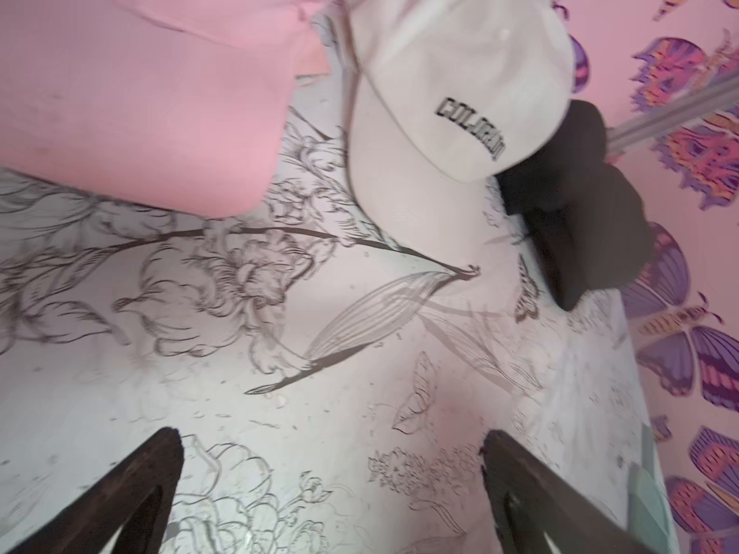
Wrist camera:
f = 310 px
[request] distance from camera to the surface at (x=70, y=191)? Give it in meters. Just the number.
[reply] 0.138
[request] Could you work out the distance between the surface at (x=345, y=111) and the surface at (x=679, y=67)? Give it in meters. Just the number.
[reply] 0.612
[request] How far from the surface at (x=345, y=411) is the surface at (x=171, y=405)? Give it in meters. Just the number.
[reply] 0.109
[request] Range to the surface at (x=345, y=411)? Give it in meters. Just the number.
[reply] 0.216
